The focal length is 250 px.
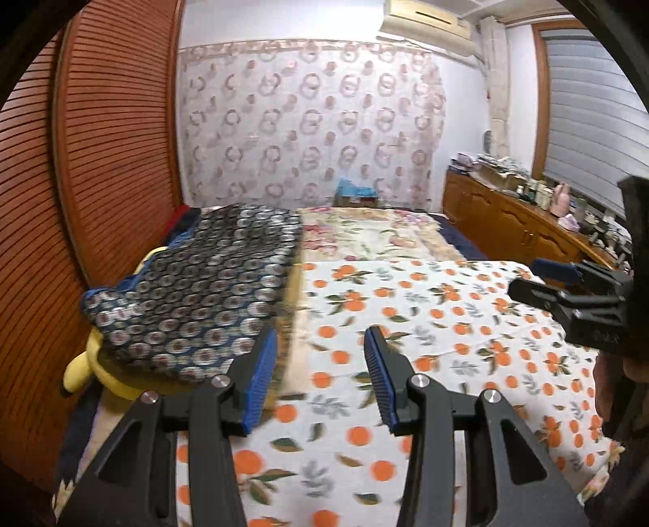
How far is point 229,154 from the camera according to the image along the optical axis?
71.94 inches

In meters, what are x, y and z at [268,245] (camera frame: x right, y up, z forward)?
(-0.069, 0.030, 0.313)

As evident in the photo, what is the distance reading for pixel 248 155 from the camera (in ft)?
6.084

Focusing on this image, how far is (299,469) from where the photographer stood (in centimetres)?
15.4

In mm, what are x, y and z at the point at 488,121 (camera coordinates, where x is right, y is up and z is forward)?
(1656, 1473, 1745)

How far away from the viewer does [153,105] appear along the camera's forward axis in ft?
2.299

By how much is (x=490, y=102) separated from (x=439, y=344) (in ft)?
7.898

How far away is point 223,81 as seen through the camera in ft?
4.842

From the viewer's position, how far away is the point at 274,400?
8.16 inches

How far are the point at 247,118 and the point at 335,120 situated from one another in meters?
0.718

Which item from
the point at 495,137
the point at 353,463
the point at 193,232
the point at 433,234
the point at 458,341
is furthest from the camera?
the point at 495,137

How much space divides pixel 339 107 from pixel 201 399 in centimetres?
215.6

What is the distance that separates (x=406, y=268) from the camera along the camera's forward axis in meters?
0.418

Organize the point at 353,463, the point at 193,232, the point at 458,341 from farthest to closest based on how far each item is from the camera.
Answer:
the point at 193,232
the point at 458,341
the point at 353,463

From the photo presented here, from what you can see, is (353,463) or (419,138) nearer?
(353,463)

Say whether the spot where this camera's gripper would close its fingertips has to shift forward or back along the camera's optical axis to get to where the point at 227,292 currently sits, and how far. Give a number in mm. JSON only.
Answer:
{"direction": "forward", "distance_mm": 88}

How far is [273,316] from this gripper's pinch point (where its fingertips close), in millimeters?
102

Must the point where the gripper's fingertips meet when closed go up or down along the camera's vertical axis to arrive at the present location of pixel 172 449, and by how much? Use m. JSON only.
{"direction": "down", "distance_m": 0.023}

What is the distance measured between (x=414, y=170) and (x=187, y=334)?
2.259 m

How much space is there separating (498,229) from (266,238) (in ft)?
5.769

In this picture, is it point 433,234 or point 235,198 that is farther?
point 235,198

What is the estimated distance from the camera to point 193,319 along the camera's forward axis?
0.186 m

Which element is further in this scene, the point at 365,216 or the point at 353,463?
the point at 365,216

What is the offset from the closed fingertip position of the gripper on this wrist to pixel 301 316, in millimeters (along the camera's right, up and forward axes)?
(-25, -24, 171)

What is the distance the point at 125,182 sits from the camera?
64.1 cm

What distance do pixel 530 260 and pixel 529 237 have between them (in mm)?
144

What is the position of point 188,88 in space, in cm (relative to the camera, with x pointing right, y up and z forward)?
(-112.8, 151.7, 144.5)
